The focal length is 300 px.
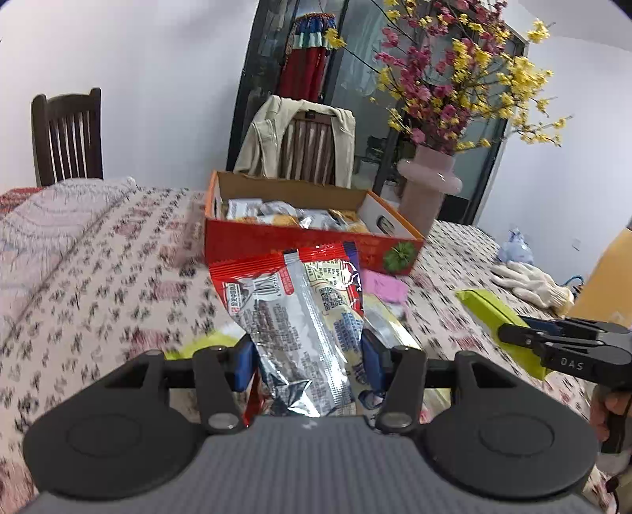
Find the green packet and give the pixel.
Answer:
[489,311]

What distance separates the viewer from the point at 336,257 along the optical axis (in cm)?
16.3

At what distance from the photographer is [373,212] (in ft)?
1.936

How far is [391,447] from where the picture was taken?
50mm

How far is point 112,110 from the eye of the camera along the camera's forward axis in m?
1.262

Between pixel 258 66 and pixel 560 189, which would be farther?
pixel 560 189

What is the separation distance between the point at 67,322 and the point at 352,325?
293 millimetres

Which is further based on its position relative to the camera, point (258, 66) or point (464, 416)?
point (258, 66)

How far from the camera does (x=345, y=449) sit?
5.1cm

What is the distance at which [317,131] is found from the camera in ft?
4.179

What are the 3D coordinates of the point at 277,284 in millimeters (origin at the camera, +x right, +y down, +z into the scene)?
(-17, 11, 147)

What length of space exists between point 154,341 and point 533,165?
2.981 m

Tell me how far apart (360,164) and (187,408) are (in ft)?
7.970

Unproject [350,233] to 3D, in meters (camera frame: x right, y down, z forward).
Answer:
(0.053, -0.038, 0.397)

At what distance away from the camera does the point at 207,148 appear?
1.677 meters

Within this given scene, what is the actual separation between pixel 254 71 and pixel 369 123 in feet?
3.750

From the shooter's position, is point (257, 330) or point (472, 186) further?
point (472, 186)

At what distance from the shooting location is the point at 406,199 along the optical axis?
619 mm
